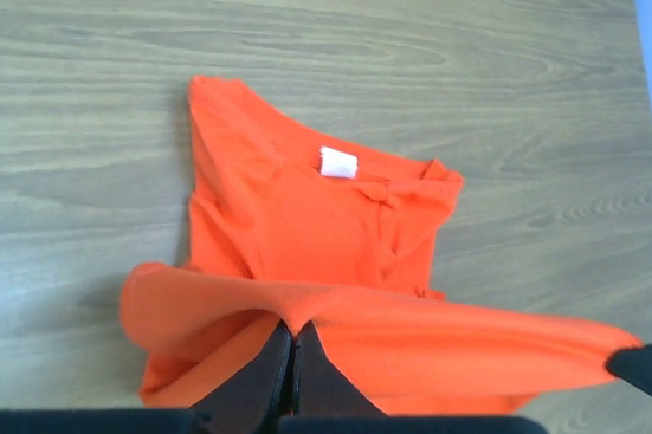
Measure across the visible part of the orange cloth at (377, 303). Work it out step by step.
True span ≈ 26.0 cm
Edge pixels: (191, 241), (607, 380)
Apparent span = √((607 - 191)² + (380 - 241)²) = 439 px
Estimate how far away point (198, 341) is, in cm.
20.7
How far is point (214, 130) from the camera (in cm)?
29.9
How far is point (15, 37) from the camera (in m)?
0.265
